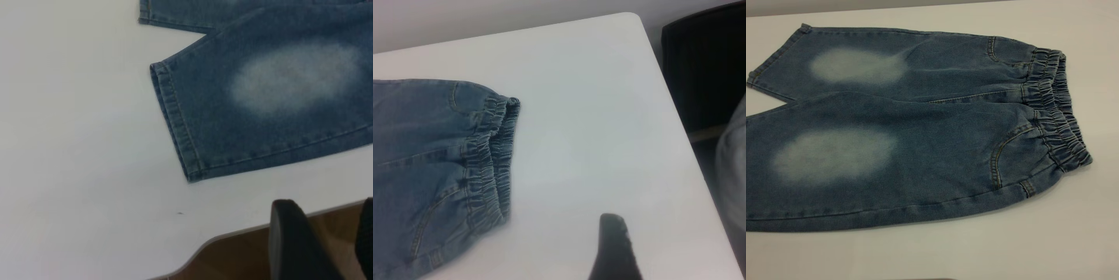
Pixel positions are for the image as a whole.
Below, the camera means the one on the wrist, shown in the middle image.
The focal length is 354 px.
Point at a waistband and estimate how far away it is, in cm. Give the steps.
Location: (490, 166)
Edge pixels: (464, 160), (509, 164)
Size in pixels = sqrt((509 - 464)^2 + (164 - 160)^2) = 45 px
Real size: about 7.1 cm
Distance = focal length * real size / size in pixels = 354 * 7.1 / 45 = 55.9 cm
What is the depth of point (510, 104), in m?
0.586
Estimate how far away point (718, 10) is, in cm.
75.7
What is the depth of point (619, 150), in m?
0.510
